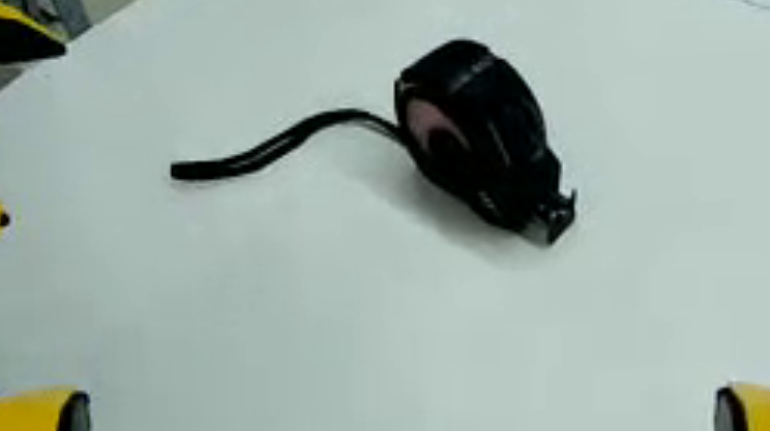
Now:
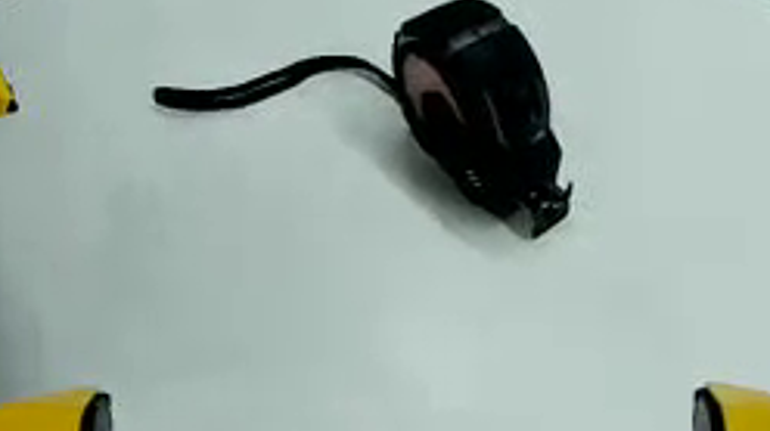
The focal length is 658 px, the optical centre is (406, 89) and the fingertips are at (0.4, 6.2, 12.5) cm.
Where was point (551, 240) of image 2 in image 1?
[564, 245]
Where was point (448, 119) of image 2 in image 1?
[456, 151]
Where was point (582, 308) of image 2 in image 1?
[597, 308]
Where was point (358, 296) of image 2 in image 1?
[399, 324]
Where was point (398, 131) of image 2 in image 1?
[407, 170]
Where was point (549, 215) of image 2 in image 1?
[559, 221]
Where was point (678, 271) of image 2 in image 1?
[681, 255]
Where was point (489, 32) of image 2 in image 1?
[481, 68]
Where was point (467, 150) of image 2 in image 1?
[476, 176]
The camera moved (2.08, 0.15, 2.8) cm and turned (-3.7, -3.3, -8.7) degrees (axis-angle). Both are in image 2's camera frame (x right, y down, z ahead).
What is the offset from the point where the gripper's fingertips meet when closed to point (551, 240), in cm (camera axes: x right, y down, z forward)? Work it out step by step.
In image 1: (564, 245)
Lens distortion: small
With the camera's turn undone = (564, 245) rotated by (3.7, 3.3, 8.7) degrees = (580, 228)
Shift in x = 580 - 551 = 29 px
Pixels from centre = 580 - 406 = 174 px
Depth = (focal length * move right - pixels from centre * move ahead) / shift = (658 * 2.08 - 174 * 2.8) / 29 = (1368.64 - 487.2) / 29 = 881.44 / 29 = 30.4 cm
Right of the camera ≈ 6.9 cm
Down from the camera ≈ 7.2 cm
Offset = (right, down, depth) - fingertips = (6.9, 7.2, 30.4) - (0.4, 6.2, 12.5) = (6.5, 1.0, 17.9) cm
Is that point where the fingertips would close? no
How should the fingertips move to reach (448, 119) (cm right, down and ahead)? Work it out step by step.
In image 1: (456, 151)
Lens distortion: small
With the camera's turn undone = (456, 151) rotated by (3.7, 3.3, 8.7) degrees = (487, 118)
Shift in x = 487 - 448 = 39 px
Pixels from centre = 487 - 406 = 81 px
Depth = (focal length * move right - pixels from centre * move ahead) / shift = (658 * 2.08 - 81 * 2.8) / 39 = (1368.64 - 226.8) / 39 = 1141.84 / 39 = 29.3 cm
Right of the camera = (x - centre x) * depth / focal length = (448 - 406) * 29.3 / 658 = 1.9 cm
Down from the camera = (y - centre y) * depth / focal length = (119 - 89) * 29.3 / 658 = 1.3 cm
Offset = (right, down, depth) - fingertips = (1.9, 1.3, 29.3) - (0.4, 6.2, 12.5) = (1.5, -4.9, 16.8) cm
Is that point where the fingertips would close? no
